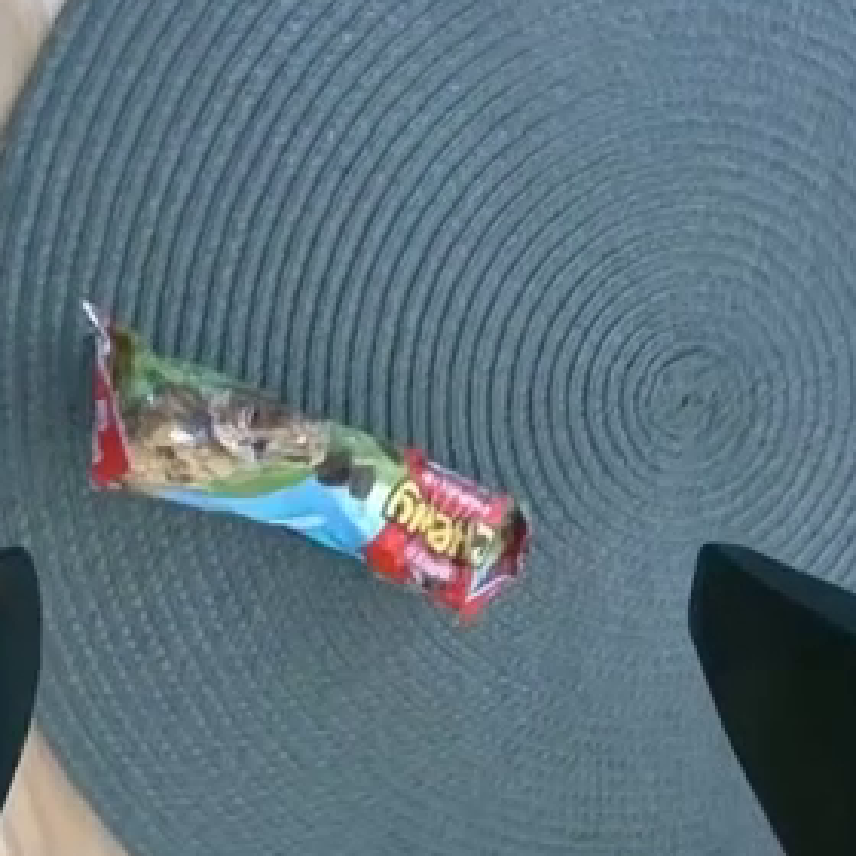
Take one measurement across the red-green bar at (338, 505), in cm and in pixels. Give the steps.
True size ≈ 10.8 cm
Opposite edges: (93, 393), (507, 583)
Apparent size = √((507 - 93)² + (583 - 393)²) = 456 px
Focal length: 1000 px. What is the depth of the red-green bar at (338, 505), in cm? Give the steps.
Depth = focal length · true size / apparent size = 1000 · 10.8 / 456 = 23.7 cm
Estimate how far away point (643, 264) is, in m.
0.259
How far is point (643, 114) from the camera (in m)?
0.253
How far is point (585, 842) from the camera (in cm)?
28.1
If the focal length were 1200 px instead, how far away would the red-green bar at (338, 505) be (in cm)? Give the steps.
Depth = focal length · true size / apparent size = 1200 · 10.8 / 456 = 28.4 cm
